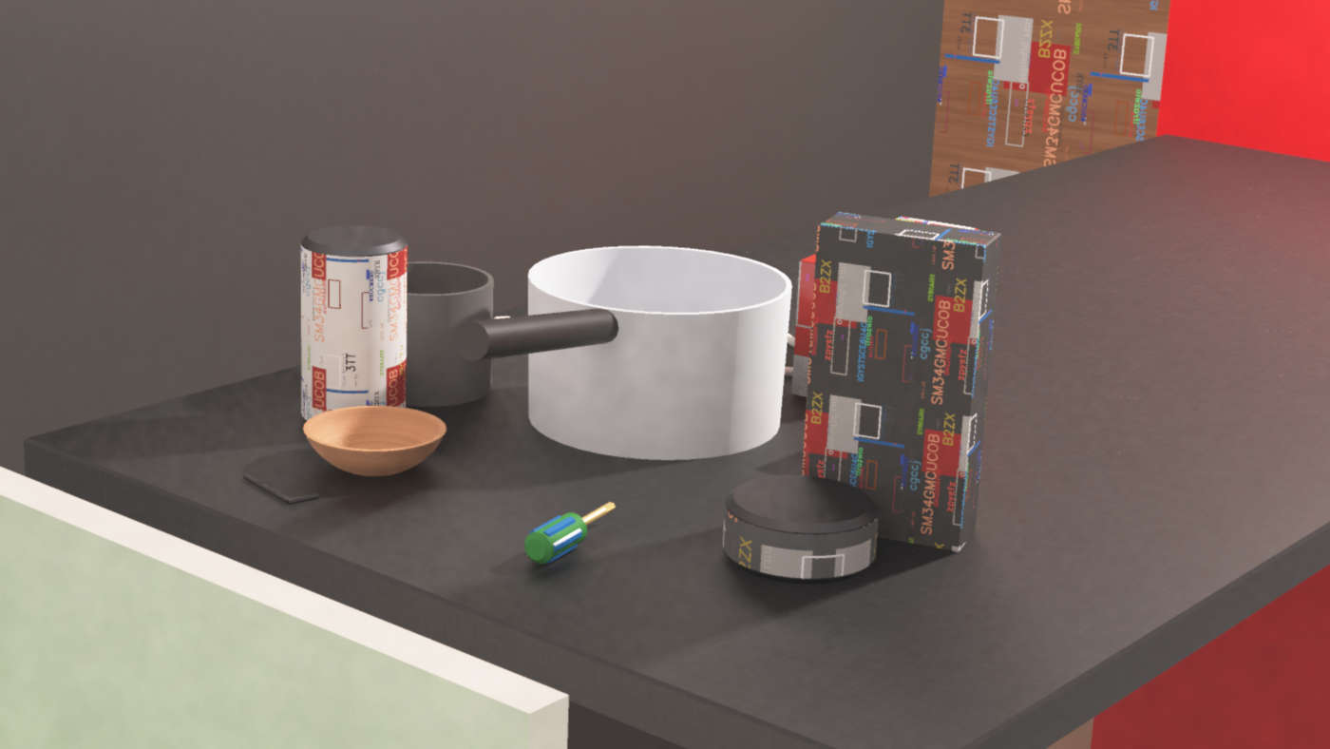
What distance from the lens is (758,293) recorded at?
1507 mm

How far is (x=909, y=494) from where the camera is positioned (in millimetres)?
1277

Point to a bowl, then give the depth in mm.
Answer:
(374, 438), 1398 mm

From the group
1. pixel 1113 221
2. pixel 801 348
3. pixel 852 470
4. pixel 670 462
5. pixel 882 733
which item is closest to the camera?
pixel 882 733

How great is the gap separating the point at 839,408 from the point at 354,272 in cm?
32.1

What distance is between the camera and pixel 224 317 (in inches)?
75.66

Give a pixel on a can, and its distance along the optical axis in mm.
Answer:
[352, 318], 1399 mm

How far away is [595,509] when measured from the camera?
4.319 feet

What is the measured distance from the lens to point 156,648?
0.888m

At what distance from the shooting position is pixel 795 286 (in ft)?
5.983

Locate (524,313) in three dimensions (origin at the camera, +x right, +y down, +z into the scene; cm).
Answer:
(-10.6, -4.7, 171.4)

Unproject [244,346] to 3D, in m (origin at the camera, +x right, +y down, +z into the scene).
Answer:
(-0.363, -0.024, 1.947)

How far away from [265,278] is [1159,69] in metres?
2.415

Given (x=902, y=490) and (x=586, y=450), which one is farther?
(x=586, y=450)

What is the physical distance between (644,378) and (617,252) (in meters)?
0.166

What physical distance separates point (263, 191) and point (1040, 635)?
973mm

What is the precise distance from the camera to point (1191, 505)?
1.367 meters

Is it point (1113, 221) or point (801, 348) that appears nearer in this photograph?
point (801, 348)

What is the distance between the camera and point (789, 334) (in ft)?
5.544
